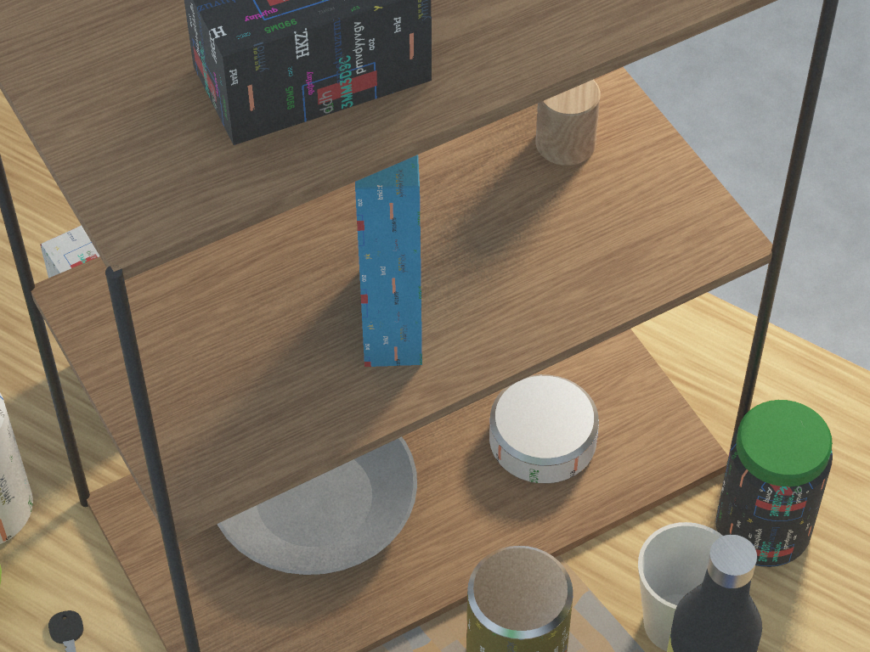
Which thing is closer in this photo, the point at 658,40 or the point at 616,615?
the point at 658,40

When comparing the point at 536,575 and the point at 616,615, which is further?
the point at 616,615

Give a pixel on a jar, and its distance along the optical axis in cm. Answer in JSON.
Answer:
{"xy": [776, 480], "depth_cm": 148.4}

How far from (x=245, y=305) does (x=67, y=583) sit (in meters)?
0.32

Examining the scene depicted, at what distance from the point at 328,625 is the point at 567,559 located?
19.1cm

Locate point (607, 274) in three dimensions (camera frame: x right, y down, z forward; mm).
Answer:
(117, -35, 1399)

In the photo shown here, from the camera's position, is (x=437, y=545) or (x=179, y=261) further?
(x=437, y=545)

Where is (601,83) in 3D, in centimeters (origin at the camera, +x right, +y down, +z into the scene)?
(12.0, -17.6, 150.1)

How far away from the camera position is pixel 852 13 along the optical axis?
9.991ft

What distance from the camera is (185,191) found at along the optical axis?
43.03 inches

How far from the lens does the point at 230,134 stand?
3.634 ft

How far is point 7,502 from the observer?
1559 mm

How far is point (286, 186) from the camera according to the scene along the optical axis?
1.09 m

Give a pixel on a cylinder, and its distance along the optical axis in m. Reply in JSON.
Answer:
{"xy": [568, 125], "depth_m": 1.420}

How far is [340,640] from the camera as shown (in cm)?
153.7

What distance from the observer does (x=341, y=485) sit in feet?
5.29

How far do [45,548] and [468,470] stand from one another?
33.3 cm

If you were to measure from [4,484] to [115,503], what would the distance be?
0.10 m

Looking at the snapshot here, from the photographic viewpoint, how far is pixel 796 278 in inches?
108.54
